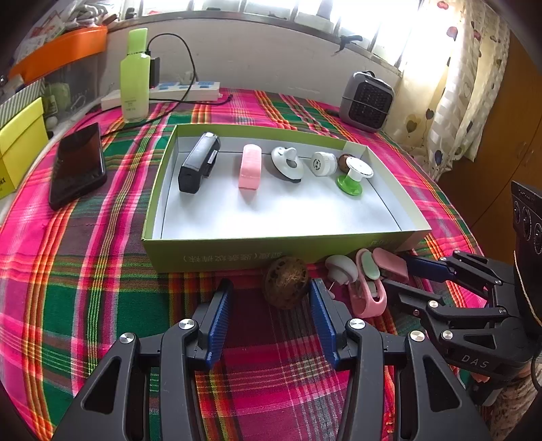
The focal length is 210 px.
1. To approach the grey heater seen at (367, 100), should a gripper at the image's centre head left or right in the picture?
right
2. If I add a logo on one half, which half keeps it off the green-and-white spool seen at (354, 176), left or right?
left
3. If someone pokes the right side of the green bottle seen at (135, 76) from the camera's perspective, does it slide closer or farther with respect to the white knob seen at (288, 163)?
farther
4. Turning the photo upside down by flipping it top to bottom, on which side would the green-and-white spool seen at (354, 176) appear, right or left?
right
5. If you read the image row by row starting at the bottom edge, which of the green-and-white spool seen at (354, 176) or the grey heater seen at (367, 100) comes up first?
the green-and-white spool
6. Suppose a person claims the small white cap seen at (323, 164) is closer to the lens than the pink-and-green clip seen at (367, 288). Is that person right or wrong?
wrong
